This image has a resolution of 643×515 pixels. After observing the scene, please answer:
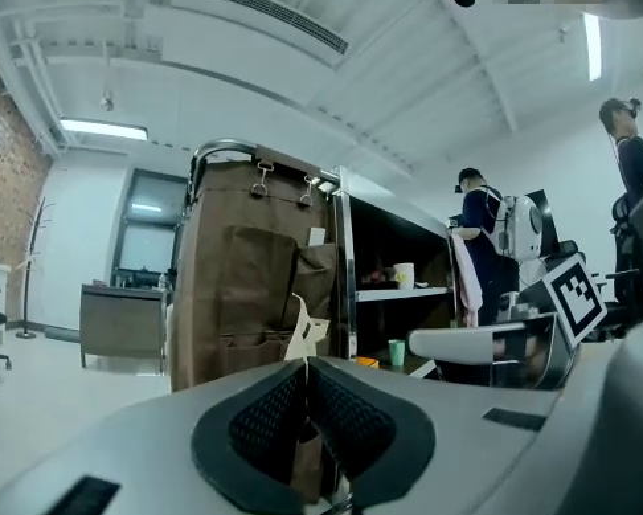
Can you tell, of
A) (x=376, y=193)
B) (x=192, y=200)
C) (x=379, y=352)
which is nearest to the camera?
(x=192, y=200)

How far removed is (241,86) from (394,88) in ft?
6.134

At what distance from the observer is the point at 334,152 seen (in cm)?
302.5

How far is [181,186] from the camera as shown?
10.323ft

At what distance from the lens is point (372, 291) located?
1.699 feet

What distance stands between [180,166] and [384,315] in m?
3.767

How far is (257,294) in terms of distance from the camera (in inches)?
12.78

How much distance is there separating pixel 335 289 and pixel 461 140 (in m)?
4.085

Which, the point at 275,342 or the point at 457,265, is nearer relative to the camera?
the point at 275,342

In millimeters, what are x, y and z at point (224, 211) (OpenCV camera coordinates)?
(-175, -84, 332)

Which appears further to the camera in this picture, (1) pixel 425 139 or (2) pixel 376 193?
(1) pixel 425 139

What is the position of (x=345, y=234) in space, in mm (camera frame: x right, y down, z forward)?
(55, -50, 443)

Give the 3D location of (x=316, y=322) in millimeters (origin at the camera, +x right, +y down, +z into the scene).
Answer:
(-8, 126, 377)

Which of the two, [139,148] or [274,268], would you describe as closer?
[274,268]

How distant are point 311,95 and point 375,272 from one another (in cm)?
209.1

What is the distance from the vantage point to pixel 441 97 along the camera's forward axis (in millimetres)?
2098

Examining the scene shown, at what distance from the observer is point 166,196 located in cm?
297.9

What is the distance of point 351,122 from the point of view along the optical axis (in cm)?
263.7

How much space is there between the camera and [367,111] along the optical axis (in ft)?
8.007

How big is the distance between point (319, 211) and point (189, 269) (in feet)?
1.002

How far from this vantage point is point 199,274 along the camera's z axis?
0.972 feet

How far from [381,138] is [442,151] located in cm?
127.7

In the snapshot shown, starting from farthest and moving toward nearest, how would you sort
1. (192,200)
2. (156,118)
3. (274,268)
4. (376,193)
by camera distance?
1. (156,118)
2. (376,193)
3. (192,200)
4. (274,268)
